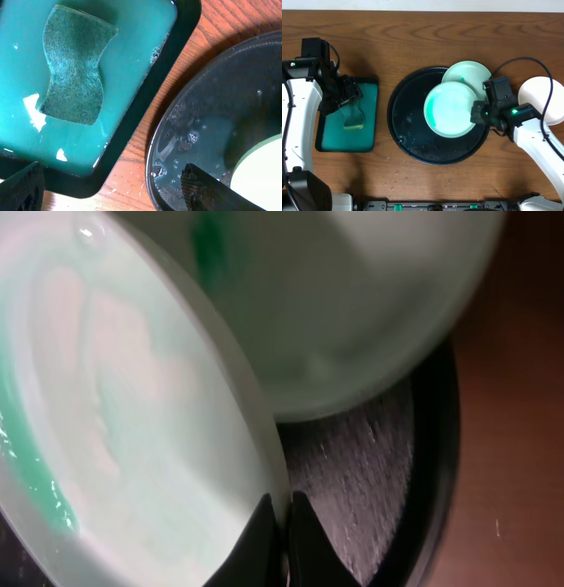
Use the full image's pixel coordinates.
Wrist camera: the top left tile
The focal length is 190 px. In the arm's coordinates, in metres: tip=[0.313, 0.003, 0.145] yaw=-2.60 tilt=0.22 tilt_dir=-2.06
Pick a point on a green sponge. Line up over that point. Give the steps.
Green sponge: pixel (74, 64)
Where the gripper would land: (90, 98)
Error right in the picture ≈ -0.015 m
Error up in the picture ≈ 0.037 m
Picture right, in the arm's axes = (cos(yaw), sin(yaw)) = (cos(-2.60), sin(-2.60)) = (-0.857, -0.516)
Picture up, in the arm's axes = (-sin(yaw), cos(yaw)) = (0.516, -0.857)
Move = error right × picture right + error up × picture up = -0.015 × (-0.857, -0.516) + 0.037 × (0.516, -0.857) = (0.032, -0.024) m
Goal = tip + move = (0.313, 0.003) + (0.032, -0.024) = (0.345, -0.021) m
Length of the move = √(0.032² + (-0.024)²) = 0.040 m
Already lined up (within 0.02 m)? 0.040 ≥ 0.02, so no
